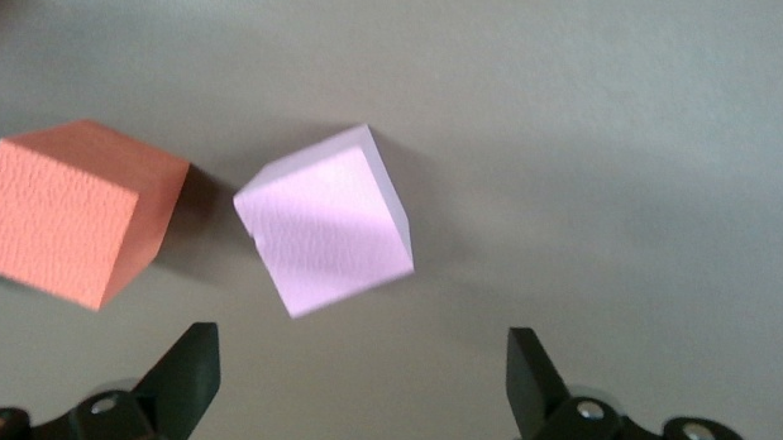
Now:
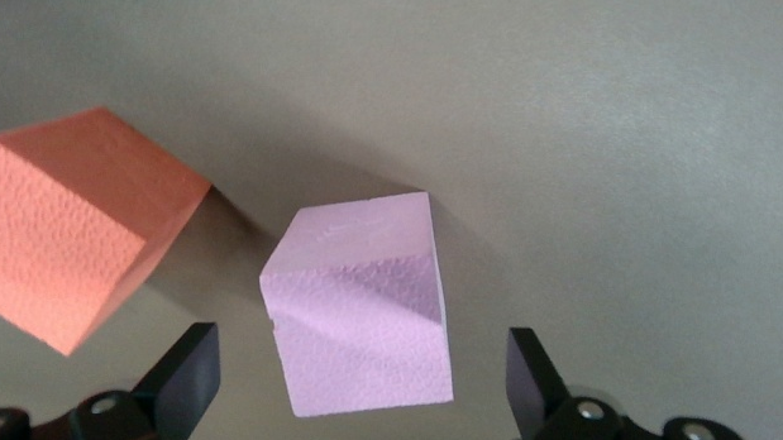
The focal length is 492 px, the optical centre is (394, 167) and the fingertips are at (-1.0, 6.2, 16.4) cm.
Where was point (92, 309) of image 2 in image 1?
[109, 263]
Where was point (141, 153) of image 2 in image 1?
[125, 145]
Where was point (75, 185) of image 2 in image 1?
[74, 162]
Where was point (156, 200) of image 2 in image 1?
[144, 172]
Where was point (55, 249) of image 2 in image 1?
[69, 219]
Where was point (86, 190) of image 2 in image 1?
[84, 165]
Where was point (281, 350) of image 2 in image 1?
[267, 261]
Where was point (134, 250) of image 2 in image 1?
[132, 204]
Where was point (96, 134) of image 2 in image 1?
[86, 135]
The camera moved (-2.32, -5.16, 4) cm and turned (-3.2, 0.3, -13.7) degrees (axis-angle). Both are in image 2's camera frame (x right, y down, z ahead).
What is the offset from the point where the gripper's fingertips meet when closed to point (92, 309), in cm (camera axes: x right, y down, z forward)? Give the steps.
Match in image 1: (109, 263)
Lens distortion: small
Without the rotation = (109, 263) rotated by (3.2, -0.3, 13.7) degrees = (96, 165)
Disparity in y = 165 - 309 = -144 px
Pixels from centre = 165 - 167 = -2 px
Depth = (focal length × move down - pixels from centre × move ahead) / disparity = (492 × (-5.16) - (-2) × 4) / (-144) = (-2538.72 - (-8)) / (-144) = -2530.72 / (-144) = 17.6 cm
Right of the camera = (x - centre x) × depth / focal length = (92 - 394) × 17.6 / 492 = -10.8 cm
Down from the camera = (y - centre y) × depth / focal length = (309 - 167) × 17.6 / 492 = 5.1 cm
Offset = (right, down, depth) - fingertips = (-10.8, 5.1, 17.6) - (-1.0, 6.2, 16.4) = (-9.8, -1.1, 1.2) cm
Between the fingers? no
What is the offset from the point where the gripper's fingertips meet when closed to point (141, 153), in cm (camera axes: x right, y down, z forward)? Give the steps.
Match in image 1: (125, 145)
Lens distortion: small
Without the rotation = (125, 145) rotated by (3.2, -0.3, 13.7) degrees = (136, 53)
Disparity in y = 53 - 153 = -100 px
Pixels from centre = 53 - 167 = -114 px
Depth = (focal length × move down - pixels from centre × move ahead) / disparity = (492 × (-5.16) - (-114) × 4) / (-100) = (-2538.72 - (-456)) / (-100) = -2082.72 / (-100) = 20.8 cm
Right of the camera = (x - centre x) × depth / focal length = (141 - 394) × 20.8 / 492 = -10.7 cm
Down from the camera = (y - centre y) × depth / focal length = (153 - 167) × 20.8 / 492 = -0.6 cm
Offset = (right, down, depth) - fingertips = (-10.7, -0.6, 20.8) - (-1.0, 6.2, 16.4) = (-9.7, -6.8, 4.4) cm
Between the fingers? no
